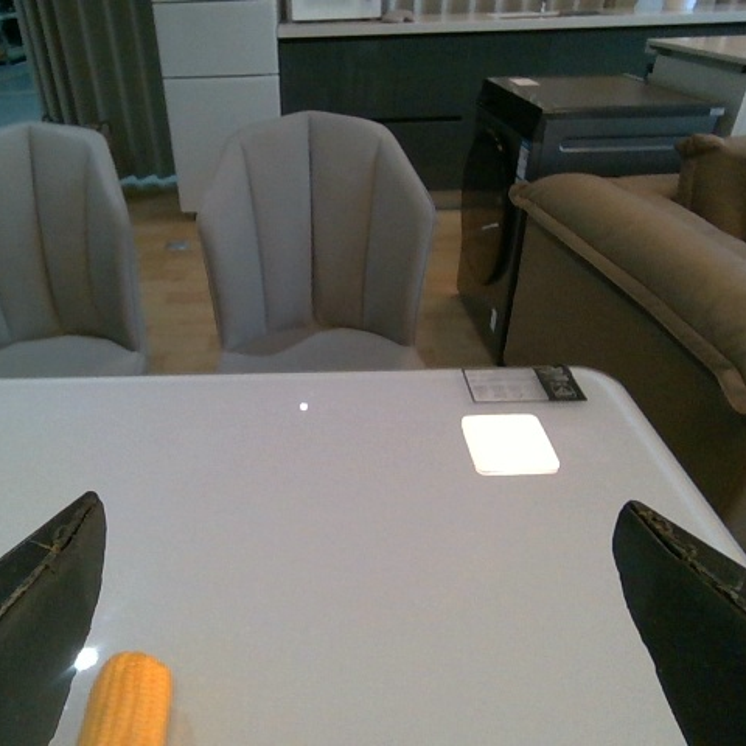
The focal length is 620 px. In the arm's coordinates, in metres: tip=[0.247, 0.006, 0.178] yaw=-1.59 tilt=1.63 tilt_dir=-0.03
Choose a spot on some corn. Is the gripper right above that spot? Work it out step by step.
Corn: pixel (132, 687)
Spot straight below the gripper: below the picture
Error right in the picture ~ -0.126 m
Error up in the picture ~ 0.179 m
Picture right, in the arm's axes = (cos(yaw), sin(yaw)) = (cos(-1.59), sin(-1.59)) = (-0.019, -1.000)
Picture up, in the arm's axes = (-sin(yaw), cos(yaw)) = (1.000, -0.019)
Move = error right * picture right + error up * picture up = -0.126 * (-0.019, -1.000) + 0.179 * (1.000, -0.019) = (0.181, 0.123) m
Target = tip + move = (0.247, 0.006) + (0.181, 0.123) = (0.428, 0.129) m
Distance to move = sqrt(0.181**2 + 0.123**2) = 0.219 m
Lined up (within 0.02 m)? 0.219 >= 0.02, so no
